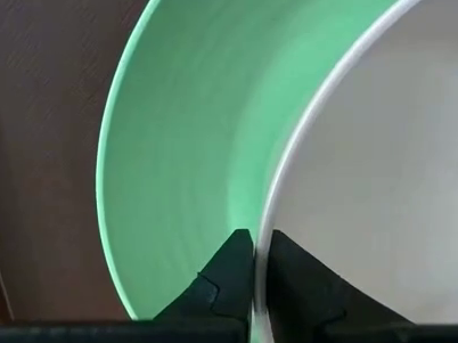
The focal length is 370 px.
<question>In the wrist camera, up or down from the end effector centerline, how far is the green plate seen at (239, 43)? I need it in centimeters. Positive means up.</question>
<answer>5.8</answer>
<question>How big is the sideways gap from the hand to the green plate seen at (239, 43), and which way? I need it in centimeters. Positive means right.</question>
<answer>-0.6</answer>
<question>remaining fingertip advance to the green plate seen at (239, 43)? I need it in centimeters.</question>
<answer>6.2</answer>
